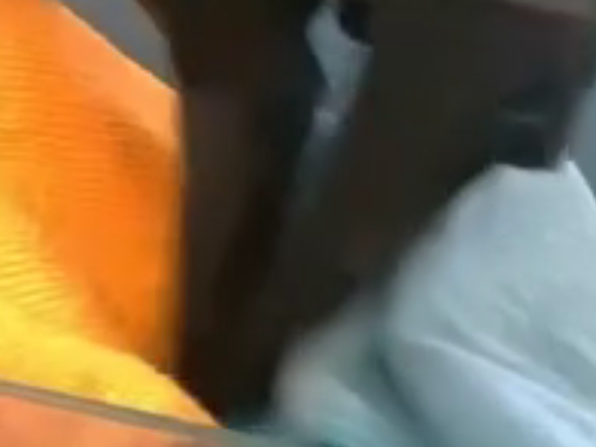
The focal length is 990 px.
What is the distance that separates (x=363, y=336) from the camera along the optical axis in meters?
0.17

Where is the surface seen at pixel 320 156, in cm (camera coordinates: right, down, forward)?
(0.3, -1.0, 16.3)

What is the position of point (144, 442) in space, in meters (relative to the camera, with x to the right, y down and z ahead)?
(-0.017, 0.024, 0.108)

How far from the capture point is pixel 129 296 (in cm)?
17.7

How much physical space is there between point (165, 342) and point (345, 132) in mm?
47

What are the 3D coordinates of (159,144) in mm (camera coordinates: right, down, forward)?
(-28, -16, 198)

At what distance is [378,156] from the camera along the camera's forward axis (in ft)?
0.52

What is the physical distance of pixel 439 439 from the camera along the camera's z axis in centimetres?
16.1

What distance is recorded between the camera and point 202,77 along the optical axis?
0.532 feet

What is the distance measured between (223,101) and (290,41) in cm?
1.4

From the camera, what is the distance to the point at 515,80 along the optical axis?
0.16m

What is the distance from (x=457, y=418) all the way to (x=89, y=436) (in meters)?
0.07

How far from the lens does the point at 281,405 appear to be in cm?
16.7

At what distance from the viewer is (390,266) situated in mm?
165

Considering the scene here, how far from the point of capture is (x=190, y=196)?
16.5 centimetres

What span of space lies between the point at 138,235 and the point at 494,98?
6.8 cm
